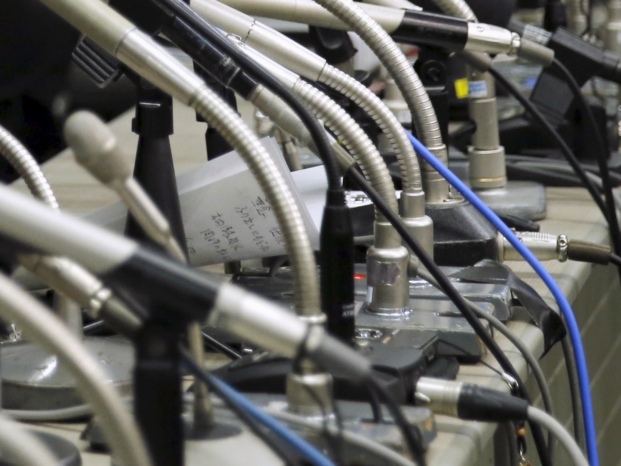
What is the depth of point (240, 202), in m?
2.067
